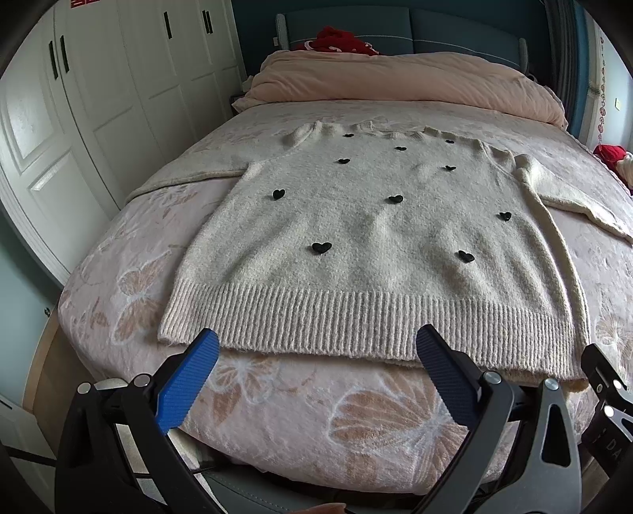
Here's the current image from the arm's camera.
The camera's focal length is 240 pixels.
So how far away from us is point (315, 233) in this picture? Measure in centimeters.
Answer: 25.6
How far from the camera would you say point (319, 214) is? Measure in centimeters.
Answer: 27.7
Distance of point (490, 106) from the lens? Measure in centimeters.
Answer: 72.4
